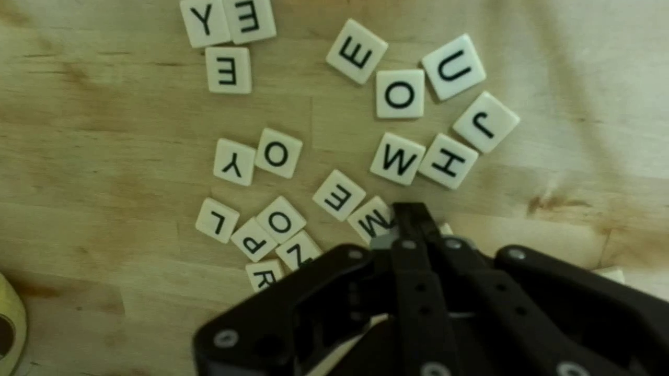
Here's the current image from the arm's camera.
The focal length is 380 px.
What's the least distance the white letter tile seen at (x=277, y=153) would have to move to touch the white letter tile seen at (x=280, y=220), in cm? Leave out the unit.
1.1

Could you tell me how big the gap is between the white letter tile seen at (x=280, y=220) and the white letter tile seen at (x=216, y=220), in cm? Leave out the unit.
1.0

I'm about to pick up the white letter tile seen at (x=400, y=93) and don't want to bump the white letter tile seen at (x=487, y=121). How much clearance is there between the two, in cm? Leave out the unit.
1.4

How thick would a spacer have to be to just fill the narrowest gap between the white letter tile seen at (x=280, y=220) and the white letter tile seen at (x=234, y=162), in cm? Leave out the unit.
1.3

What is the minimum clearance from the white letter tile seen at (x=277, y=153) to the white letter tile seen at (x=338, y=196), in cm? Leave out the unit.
1.4

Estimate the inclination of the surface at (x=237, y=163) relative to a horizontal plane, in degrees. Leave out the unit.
1

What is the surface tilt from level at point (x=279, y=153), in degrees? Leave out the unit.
2

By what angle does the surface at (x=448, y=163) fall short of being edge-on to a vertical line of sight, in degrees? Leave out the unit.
89

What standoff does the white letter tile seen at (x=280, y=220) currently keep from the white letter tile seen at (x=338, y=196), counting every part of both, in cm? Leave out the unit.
1.1

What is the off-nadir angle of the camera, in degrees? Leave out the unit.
24

